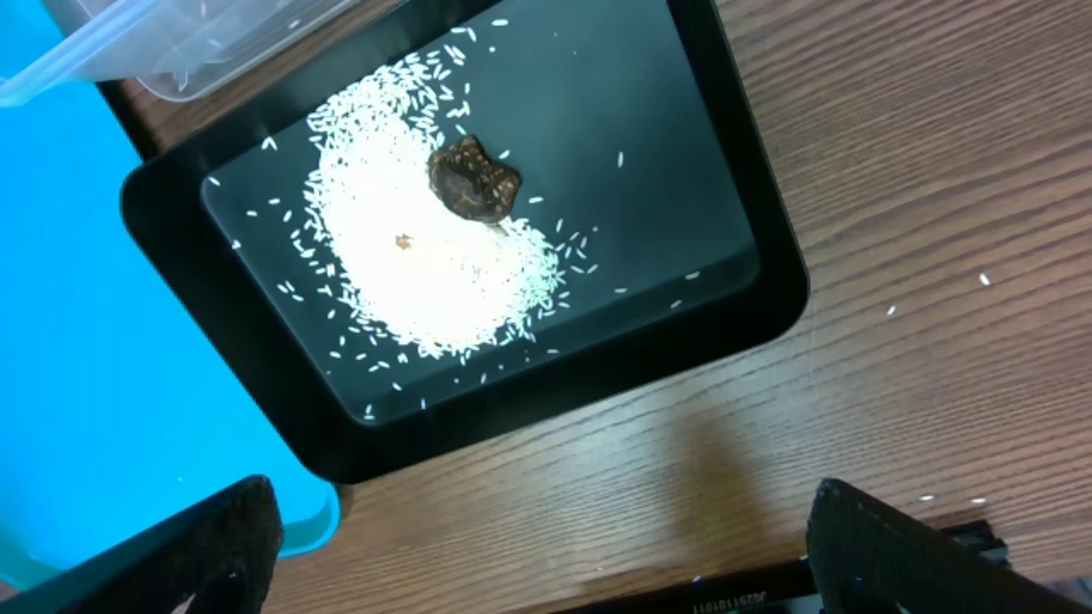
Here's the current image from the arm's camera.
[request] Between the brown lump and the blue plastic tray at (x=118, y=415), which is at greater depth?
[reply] The farther one is the blue plastic tray.
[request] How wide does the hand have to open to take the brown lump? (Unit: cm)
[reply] About 2.9 cm across.
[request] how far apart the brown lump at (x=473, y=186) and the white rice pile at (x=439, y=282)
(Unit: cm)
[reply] Just about 6.4 cm.
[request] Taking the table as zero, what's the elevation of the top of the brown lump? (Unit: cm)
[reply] Its top is 2.7 cm up.
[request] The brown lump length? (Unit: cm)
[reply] I'd guess 4.4 cm.
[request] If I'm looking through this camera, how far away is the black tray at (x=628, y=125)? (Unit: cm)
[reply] I'd estimate 25.0 cm.
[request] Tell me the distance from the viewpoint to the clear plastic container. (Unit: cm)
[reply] 22.7 cm or so.
